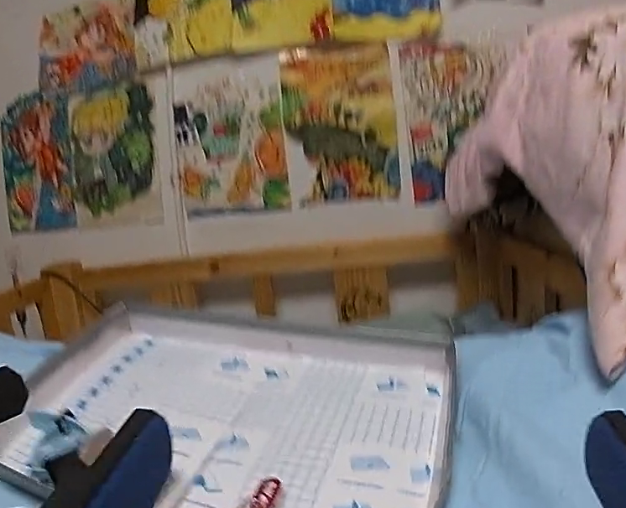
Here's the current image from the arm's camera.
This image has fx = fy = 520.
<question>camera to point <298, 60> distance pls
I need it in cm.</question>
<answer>114.2</answer>
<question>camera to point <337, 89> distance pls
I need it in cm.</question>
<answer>114.5</answer>
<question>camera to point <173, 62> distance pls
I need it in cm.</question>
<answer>117.1</answer>
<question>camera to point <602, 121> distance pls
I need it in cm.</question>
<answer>42.3</answer>
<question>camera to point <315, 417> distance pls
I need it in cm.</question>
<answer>39.2</answer>
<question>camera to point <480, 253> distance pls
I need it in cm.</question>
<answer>108.6</answer>
